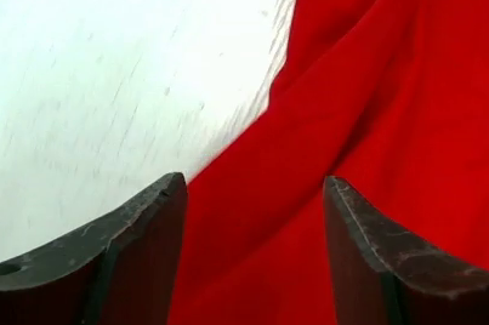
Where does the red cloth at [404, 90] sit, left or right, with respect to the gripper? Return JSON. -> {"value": "right"}
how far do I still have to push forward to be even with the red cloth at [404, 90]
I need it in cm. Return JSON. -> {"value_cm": 9.7}
